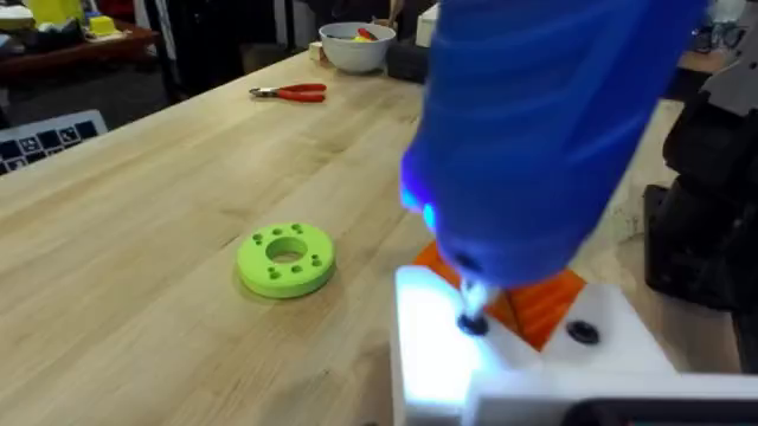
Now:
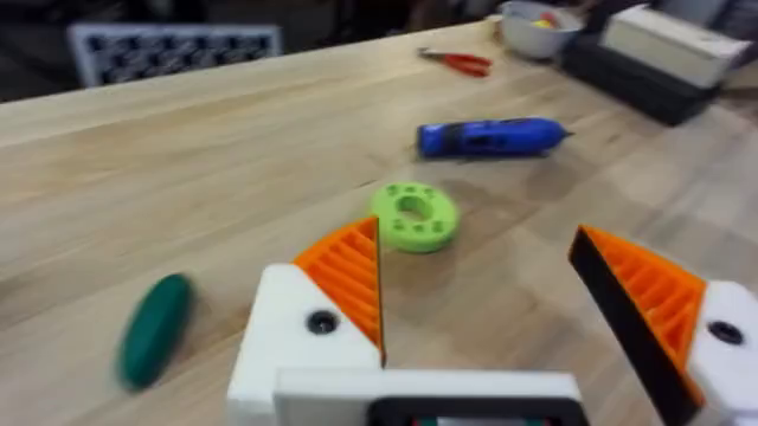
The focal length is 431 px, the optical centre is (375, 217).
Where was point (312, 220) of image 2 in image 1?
[177, 302]
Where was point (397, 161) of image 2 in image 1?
[256, 208]
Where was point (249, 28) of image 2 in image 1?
[63, 121]
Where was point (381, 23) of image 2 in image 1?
[215, 77]
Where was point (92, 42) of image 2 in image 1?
out of view
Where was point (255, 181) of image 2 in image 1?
[96, 282]
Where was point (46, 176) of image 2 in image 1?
out of view
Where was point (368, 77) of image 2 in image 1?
[204, 132]
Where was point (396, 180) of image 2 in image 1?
[260, 227]
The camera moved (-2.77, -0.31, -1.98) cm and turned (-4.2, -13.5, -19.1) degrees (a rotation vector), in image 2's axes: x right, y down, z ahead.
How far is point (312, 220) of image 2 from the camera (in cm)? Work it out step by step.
Same point in image 1: (177, 302)
Lens distortion: small
With the camera's turn undone = (177, 302) rotated by (4.2, 13.5, 19.1) degrees = (279, 217)
Parallax in x = 279 - 312 = -33 px
Pixels from centre = 279 - 375 = -96 px
Depth = (focal length * move right - pixels from centre * move ahead) / parallax = (431 * (-2.77) - (-96) * (-1.98)) / (-33) = (-1193.87 - 190.08) / (-33) = -1383.95 / (-33) = 41.9 cm
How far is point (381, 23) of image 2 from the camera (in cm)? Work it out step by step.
Same point in image 1: (215, 77)
Lens distortion: small
With the camera's turn undone = (215, 77) rotated by (4.2, 13.5, 19.1) degrees = (376, 21)
Parallax in x = 376 - 381 = -5 px, too small to triangulate
Depth by eye ≈ 259.7 cm
